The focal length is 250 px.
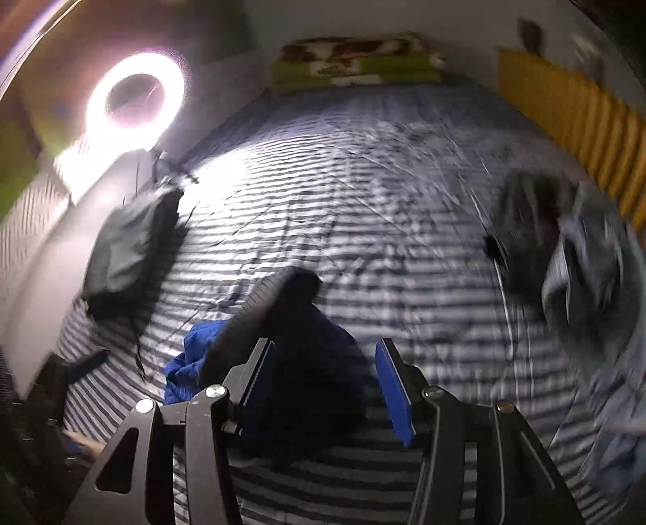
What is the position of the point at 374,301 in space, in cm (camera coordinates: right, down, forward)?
(5.7, 2.3, 27.6)

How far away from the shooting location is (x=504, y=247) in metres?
0.210

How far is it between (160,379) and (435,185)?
1.685 feet

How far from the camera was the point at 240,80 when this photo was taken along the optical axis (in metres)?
1.011

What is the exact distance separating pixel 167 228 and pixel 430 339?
0.511 meters

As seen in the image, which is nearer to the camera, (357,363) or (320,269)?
(357,363)

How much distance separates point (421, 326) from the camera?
24.5cm

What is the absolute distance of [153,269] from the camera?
420mm

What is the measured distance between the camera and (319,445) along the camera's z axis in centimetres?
20.2

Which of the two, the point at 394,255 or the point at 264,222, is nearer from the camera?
the point at 394,255

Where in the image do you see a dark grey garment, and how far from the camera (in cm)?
(521, 226), 22.3 cm

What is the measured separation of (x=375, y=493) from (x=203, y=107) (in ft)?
4.488

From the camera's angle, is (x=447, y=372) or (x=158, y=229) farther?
(x=158, y=229)

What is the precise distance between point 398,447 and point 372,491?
0.051 meters

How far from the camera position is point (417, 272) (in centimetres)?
28.1

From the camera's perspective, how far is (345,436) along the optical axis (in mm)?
202

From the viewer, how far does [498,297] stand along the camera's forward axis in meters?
0.235

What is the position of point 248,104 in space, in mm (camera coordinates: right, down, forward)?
(-428, -1005, 1123)
